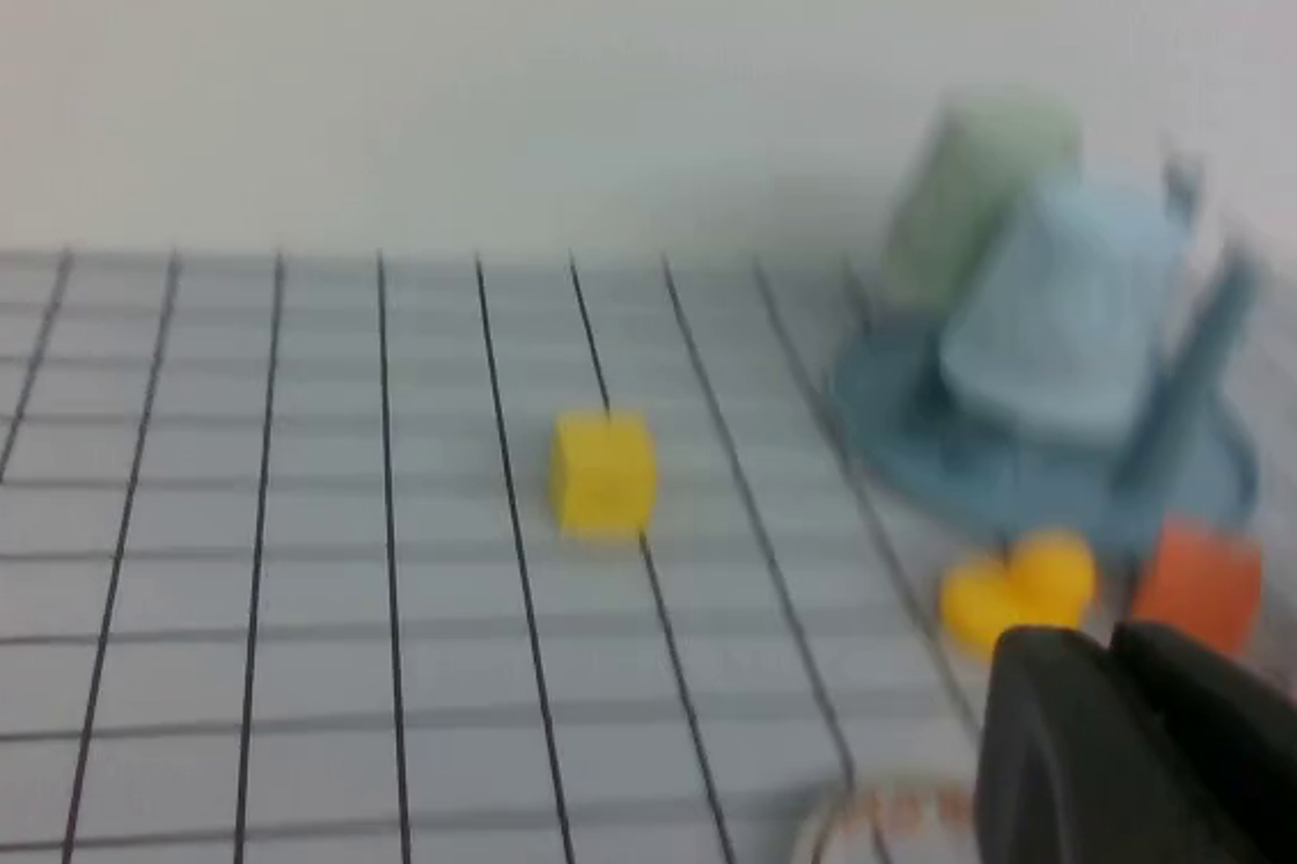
Judging by the image, how wide do you think the yellow cube at pixel 606,470 is? (in centimetres)
The real width of the yellow cube at pixel 606,470 is roughly 4.1 cm.
hey which is further back, the stand at pixel 908,438 or the yellow cube at pixel 606,470
For the stand at pixel 908,438 versus the yellow cube at pixel 606,470, the deeper object is the stand.
